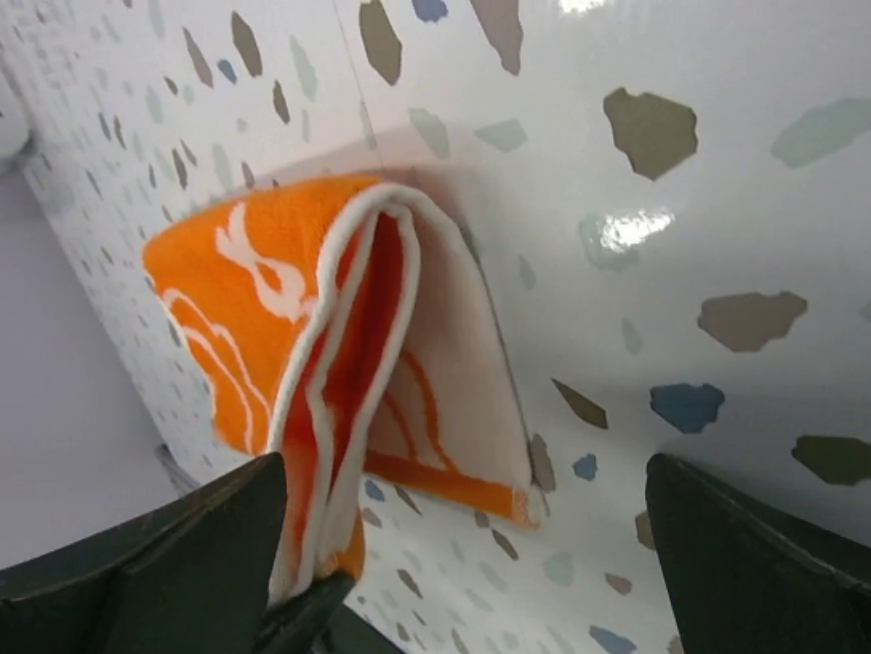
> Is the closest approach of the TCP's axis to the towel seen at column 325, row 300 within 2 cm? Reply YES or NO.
NO
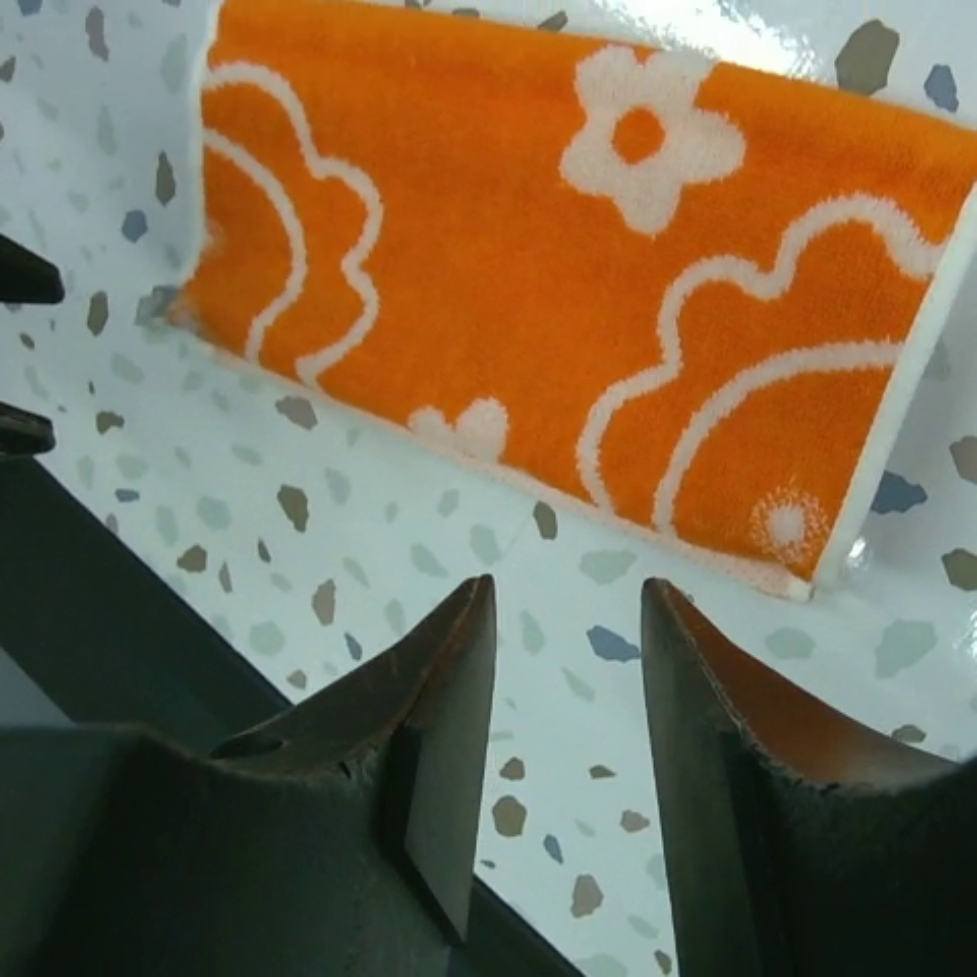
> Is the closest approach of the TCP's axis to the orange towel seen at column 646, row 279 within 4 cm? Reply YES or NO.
YES
